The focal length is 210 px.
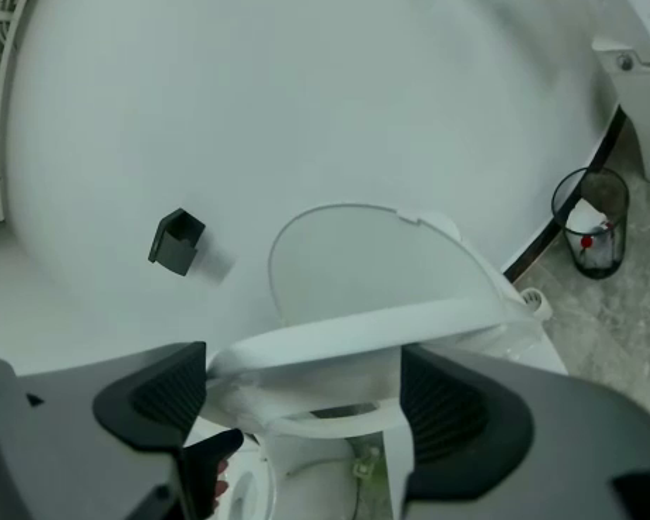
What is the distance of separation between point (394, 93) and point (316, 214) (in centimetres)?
38.3

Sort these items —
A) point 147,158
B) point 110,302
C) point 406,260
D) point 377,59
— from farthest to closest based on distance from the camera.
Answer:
point 110,302 > point 147,158 > point 377,59 > point 406,260

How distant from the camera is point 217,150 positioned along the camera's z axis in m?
0.469

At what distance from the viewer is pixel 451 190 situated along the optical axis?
20.91 inches

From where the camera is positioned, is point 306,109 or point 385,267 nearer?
point 385,267

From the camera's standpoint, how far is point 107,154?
17.16 inches

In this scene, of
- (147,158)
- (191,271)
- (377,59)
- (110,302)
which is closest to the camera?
(377,59)

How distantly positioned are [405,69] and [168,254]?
2.605 feet

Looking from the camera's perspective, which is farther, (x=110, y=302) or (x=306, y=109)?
(x=110, y=302)

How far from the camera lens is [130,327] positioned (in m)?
0.867

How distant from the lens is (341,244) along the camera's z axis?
31.2 centimetres

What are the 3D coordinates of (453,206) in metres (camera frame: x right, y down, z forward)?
(0.366, -0.144, 0.554)

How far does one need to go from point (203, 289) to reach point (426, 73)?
3.115 feet

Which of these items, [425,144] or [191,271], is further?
[191,271]

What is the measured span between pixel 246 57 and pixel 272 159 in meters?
0.270

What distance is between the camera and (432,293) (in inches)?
12.37

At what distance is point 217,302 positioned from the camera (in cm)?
74.0

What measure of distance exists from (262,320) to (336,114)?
28.40 inches

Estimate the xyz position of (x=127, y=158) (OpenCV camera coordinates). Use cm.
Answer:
(-61.7, -31.5, 45.4)

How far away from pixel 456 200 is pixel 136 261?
3.713 ft

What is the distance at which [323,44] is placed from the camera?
13.68 inches

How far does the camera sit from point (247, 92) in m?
0.399

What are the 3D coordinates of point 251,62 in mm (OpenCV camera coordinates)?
(-160, -467, 361)
